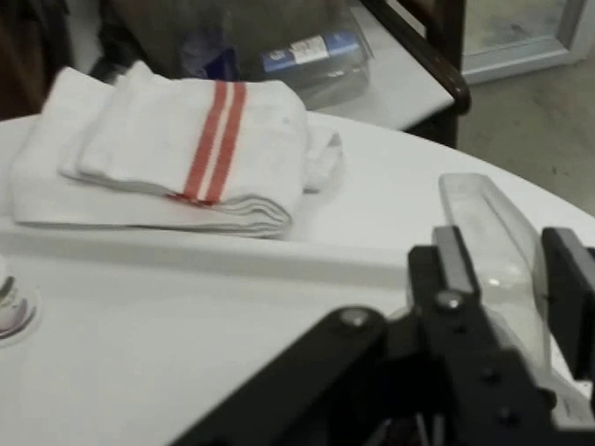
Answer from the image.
Determine the distance from the folded towel at x=168, y=145 to the point at x=27, y=211. [cm]
Answer: approximately 9.9 centimetres
How far from the camera would you say the folded towel at x=168, y=145 is, in cm?
Answer: approximately 46.0 centimetres
what is distance between the point at x=286, y=419 and the point at x=335, y=101
[cm]
Answer: approximately 74.7 centimetres
Straight-line distance, the point at x=444, y=303 to the point at x=495, y=99, in cm?
Answer: approximately 172.0 centimetres
